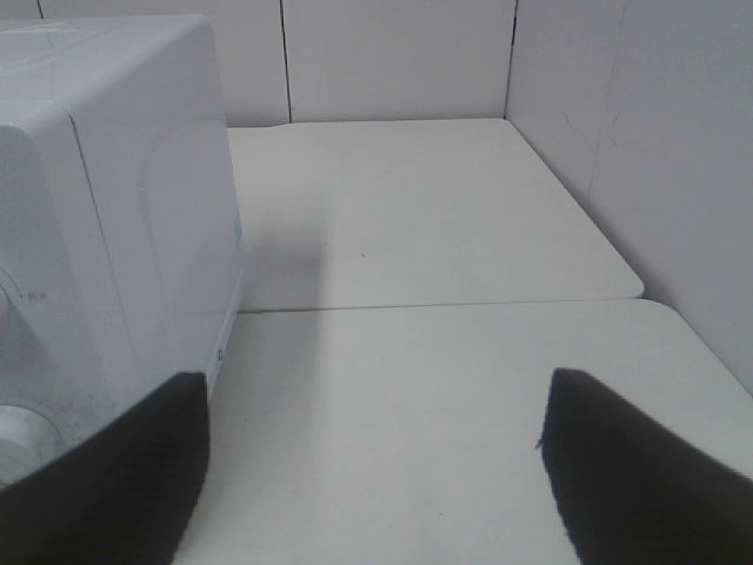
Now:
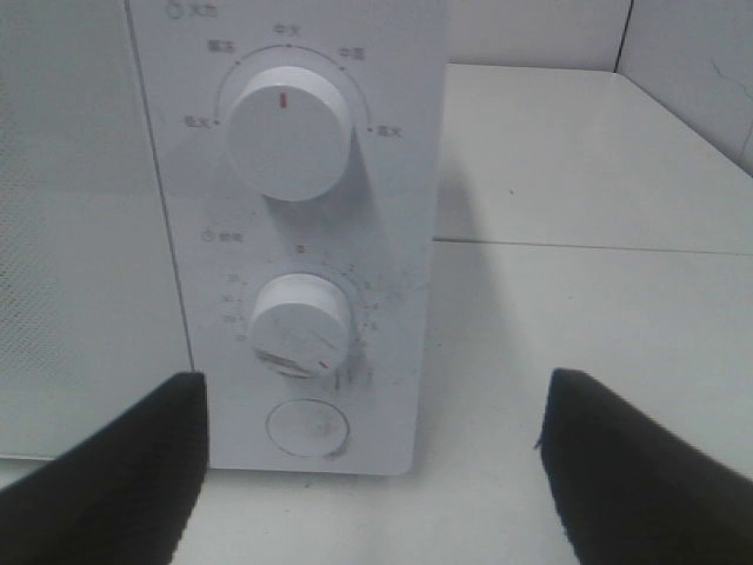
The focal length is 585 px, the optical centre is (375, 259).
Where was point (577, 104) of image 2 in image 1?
[457, 154]
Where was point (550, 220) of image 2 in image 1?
[391, 281]
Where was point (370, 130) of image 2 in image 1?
[21, 296]
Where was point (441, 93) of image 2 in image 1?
[69, 266]
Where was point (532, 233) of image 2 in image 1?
[370, 296]
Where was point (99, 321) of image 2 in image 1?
out of view
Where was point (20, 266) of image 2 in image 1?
out of view
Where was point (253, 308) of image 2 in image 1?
out of view
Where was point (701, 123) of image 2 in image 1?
[557, 170]
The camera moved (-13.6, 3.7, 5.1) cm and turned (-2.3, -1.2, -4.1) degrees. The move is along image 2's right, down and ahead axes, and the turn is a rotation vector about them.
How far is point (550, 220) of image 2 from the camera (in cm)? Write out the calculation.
Same point in image 1: (391, 281)
Lens distortion: small
Without the rotation = (391, 281) rotated by (2.3, 1.2, 4.1) degrees = (402, 259)
Disparity in x = 402 - 550 = -148 px
Pixels from centre = 402 - 375 = 27 px
Depth = (focal length * move right - pixels from centre * move ahead) / disparity = (585 * (-13.6) - 27 * 5.1) / (-148) = (-7956 - 137.7) / (-148) = -8093.7 / (-148) = 54.7 cm
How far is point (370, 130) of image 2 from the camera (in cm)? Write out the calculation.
Same point in image 1: (21, 296)
Lens distortion: small
Without the rotation = (21, 296) rotated by (2.3, 1.2, 4.1) degrees = (37, 248)
Disparity in x = 37 - 370 = -333 px
Pixels from centre = 37 - 375 = -338 px
Depth = (focal length * move right - pixels from centre * move ahead) / disparity = (585 * (-13.6) - (-338) * 5.1) / (-333) = (-7956 - (-1723.8)) / (-333) = -6232.2 / (-333) = 18.7 cm
